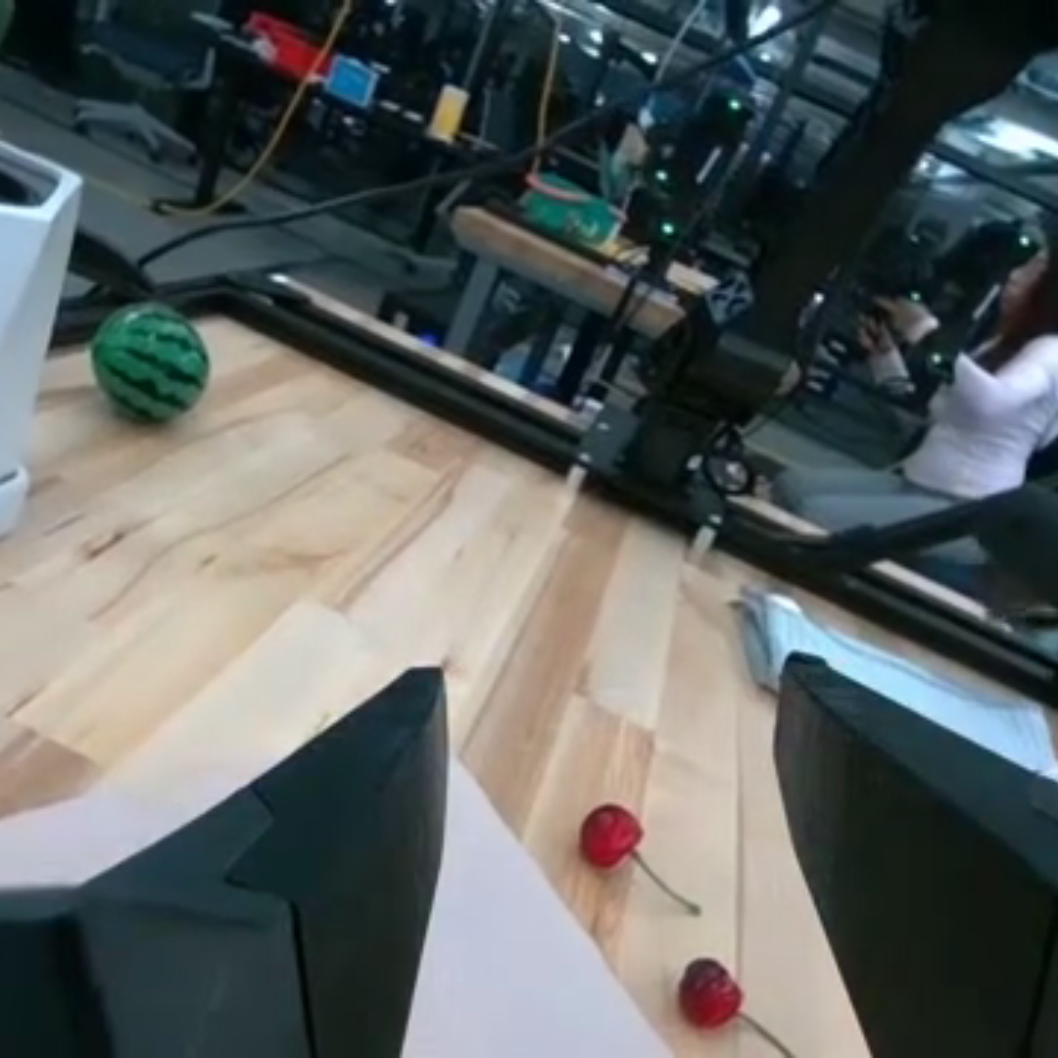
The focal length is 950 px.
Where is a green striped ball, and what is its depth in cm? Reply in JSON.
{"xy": [145, 348], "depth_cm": 50.7}
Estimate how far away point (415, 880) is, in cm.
8.7
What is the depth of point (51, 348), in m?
0.555
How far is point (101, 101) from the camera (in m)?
4.623
